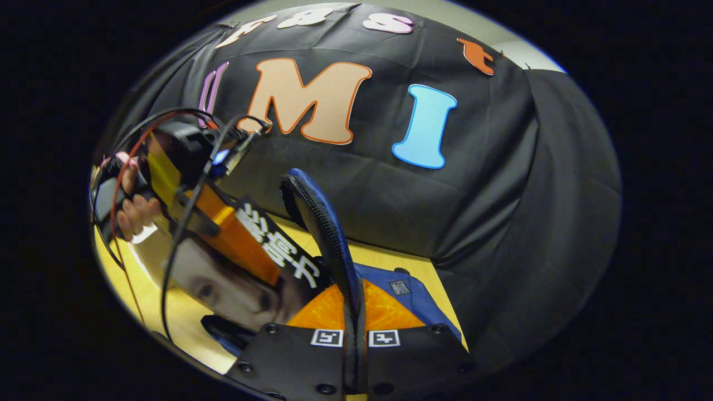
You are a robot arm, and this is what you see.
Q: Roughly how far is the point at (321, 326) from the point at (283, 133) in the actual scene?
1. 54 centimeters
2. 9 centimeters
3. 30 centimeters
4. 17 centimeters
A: 1
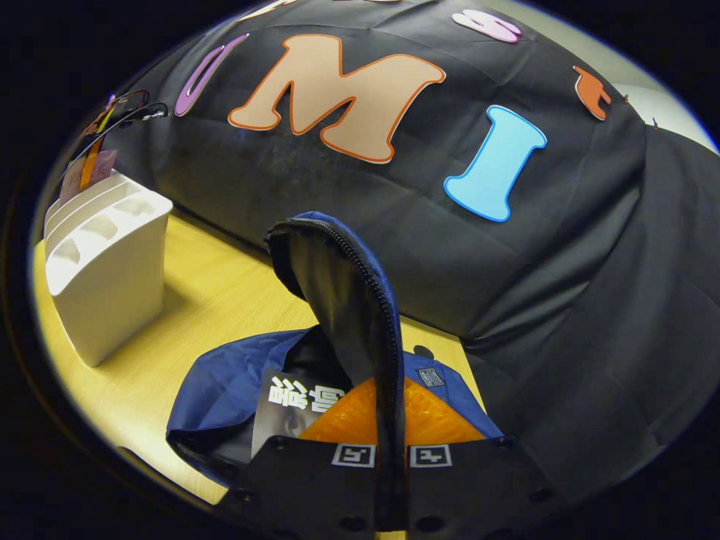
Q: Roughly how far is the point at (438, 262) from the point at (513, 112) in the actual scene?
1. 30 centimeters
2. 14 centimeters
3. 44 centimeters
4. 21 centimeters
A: 3
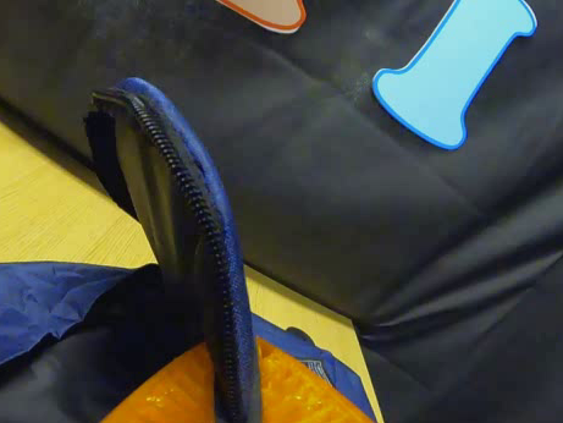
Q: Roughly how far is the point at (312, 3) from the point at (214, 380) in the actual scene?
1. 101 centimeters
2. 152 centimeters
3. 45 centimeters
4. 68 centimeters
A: 3
